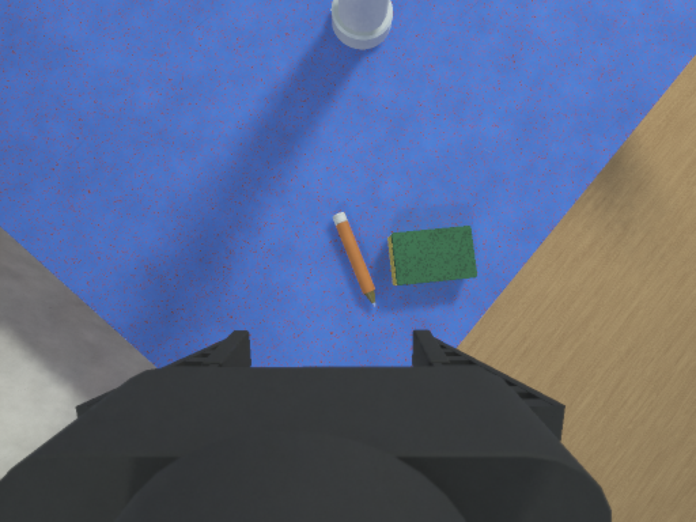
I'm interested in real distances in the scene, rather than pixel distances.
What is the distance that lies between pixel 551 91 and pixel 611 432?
4.472 ft

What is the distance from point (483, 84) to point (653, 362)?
1.414 meters

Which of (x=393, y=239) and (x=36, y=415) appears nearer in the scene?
(x=393, y=239)

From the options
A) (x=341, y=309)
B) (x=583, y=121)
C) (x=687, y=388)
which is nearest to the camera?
(x=341, y=309)

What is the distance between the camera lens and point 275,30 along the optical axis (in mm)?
436

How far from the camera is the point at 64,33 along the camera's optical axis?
0.425m

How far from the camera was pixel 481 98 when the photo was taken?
44.0 centimetres

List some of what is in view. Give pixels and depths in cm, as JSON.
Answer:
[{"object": "marker", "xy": [355, 256], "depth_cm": 39.7}, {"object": "sponge", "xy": [431, 256], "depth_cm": 38.5}]

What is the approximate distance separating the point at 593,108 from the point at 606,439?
51.99 inches

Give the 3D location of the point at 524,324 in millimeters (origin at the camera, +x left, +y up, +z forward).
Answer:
(-697, -250, 1160)

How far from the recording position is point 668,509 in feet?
3.701

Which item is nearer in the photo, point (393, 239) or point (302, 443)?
point (302, 443)

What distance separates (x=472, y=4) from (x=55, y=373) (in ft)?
3.124

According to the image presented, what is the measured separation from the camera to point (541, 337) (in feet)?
3.802

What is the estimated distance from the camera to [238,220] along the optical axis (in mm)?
414

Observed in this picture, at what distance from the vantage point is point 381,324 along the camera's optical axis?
16.16 inches

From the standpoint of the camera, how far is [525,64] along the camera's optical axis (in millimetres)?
446

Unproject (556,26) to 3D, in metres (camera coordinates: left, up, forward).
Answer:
(-0.322, 0.362, 0.452)
